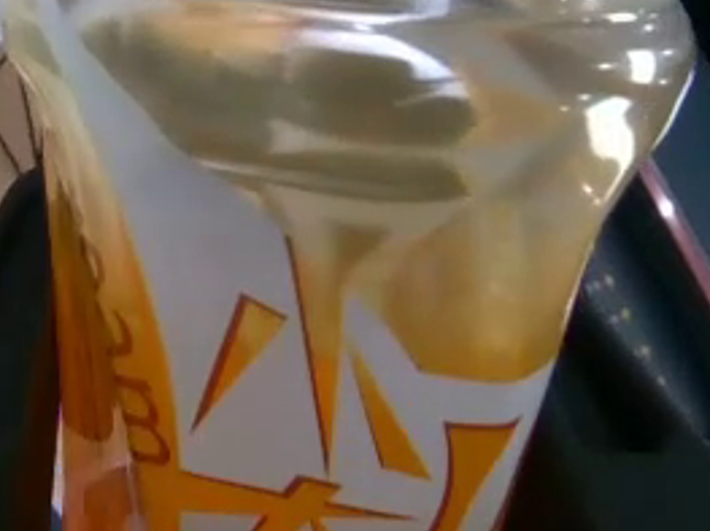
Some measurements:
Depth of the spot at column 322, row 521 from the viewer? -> The camera sees the spot at column 322, row 521 at a depth of 87 mm.
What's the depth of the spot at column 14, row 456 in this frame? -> By my estimate, the spot at column 14, row 456 is 74 mm from the camera.
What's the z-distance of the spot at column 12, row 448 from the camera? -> The camera sees the spot at column 12, row 448 at a depth of 74 mm.
